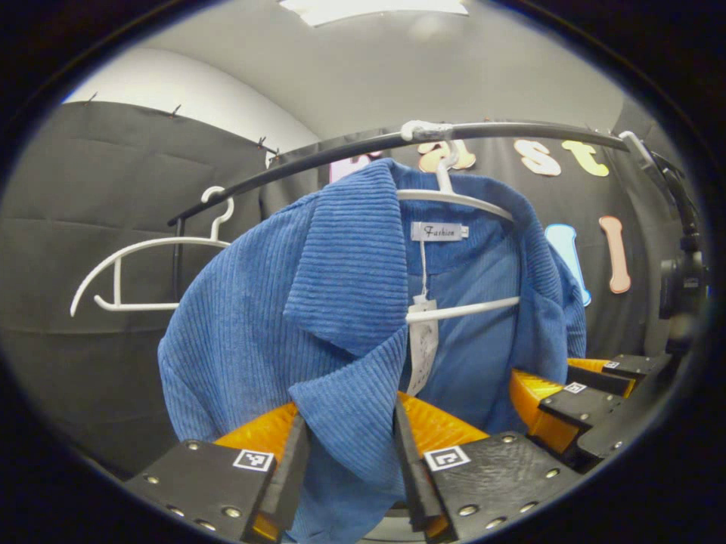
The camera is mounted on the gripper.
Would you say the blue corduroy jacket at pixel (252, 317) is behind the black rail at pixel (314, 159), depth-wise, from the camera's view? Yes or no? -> No.
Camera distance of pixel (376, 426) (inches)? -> About 3.3 in.
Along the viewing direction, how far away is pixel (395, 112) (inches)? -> Roughly 75.8 in from the viewpoint.
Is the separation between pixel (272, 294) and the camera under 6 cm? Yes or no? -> No.
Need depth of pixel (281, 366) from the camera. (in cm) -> The depth is 10.9 cm.
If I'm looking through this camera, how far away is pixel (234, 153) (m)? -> Close to 0.963 m.
